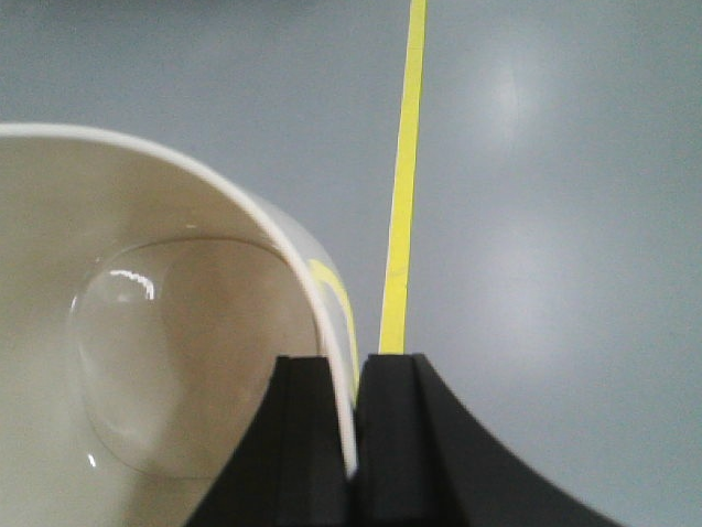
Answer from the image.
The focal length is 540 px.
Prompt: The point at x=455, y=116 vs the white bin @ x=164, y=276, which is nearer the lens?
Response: white bin @ x=164, y=276

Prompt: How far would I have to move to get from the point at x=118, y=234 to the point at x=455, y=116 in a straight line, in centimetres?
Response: 160.0

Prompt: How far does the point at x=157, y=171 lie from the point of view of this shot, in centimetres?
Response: 14.8

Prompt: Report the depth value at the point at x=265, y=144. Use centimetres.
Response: 156.3

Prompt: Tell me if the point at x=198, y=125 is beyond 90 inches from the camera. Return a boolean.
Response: false

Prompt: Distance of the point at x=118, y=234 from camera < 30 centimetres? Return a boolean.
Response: true

